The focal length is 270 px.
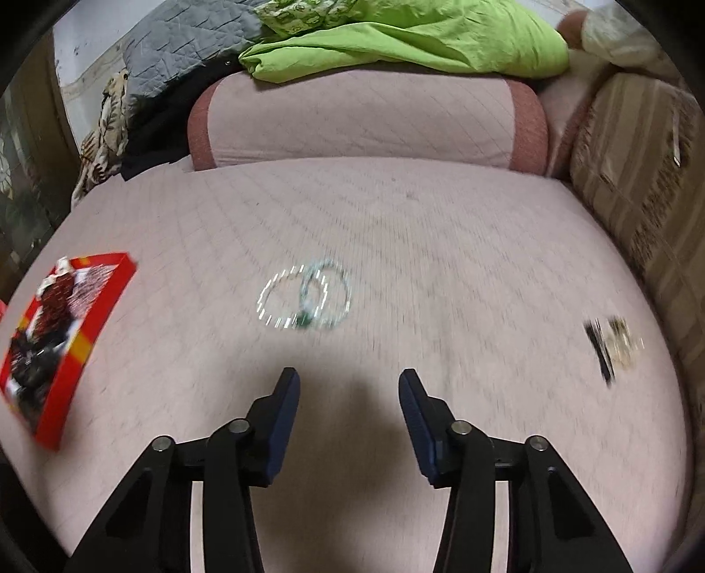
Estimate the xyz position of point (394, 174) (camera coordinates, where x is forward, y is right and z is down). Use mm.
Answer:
(373, 70, -196)

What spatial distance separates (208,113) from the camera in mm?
423

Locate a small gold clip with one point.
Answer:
[615, 341]

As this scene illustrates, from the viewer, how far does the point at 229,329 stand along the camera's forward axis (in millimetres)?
216

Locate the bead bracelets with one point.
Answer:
[304,294]

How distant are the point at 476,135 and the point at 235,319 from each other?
1.643 ft

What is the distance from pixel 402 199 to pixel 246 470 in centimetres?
33.3

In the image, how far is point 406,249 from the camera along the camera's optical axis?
0.863 ft

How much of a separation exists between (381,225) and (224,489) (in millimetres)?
282

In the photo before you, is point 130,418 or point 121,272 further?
point 121,272

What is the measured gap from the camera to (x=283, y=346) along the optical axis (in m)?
0.20

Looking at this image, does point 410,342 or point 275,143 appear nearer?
point 410,342

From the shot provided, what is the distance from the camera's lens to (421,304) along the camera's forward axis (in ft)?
0.72

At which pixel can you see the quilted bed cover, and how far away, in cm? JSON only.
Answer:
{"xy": [441, 247], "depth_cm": 26.2}

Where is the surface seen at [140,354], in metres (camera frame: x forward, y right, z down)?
(0.199, -0.198, 0.048)

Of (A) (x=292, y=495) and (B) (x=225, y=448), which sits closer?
(B) (x=225, y=448)

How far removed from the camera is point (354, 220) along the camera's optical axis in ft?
0.98

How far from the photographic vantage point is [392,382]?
181mm

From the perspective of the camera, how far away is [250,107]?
16.19 inches

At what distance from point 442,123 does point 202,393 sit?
532 millimetres
